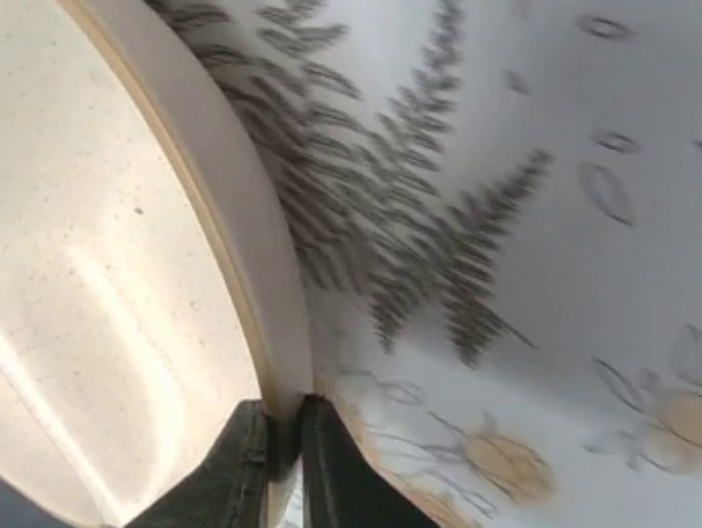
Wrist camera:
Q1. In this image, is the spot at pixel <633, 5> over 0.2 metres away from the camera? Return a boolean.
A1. False

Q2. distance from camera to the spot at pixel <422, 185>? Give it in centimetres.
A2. 14 centimetres or so.

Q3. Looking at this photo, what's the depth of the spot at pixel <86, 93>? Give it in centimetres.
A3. About 15 centimetres from the camera.

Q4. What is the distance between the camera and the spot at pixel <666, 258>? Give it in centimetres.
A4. 12 centimetres from the camera.

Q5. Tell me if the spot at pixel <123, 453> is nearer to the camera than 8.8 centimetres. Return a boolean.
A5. False

